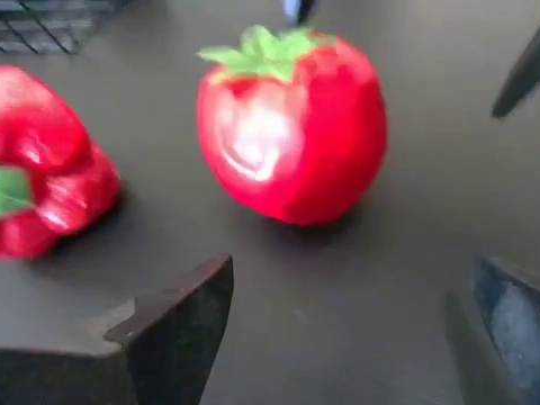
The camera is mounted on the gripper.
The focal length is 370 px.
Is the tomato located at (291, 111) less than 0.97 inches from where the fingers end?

no

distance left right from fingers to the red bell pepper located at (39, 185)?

left: 4.6 inches

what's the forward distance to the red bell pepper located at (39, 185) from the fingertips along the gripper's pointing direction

~1.3 inches

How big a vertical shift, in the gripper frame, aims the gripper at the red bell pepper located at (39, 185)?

up: 0.7 inches

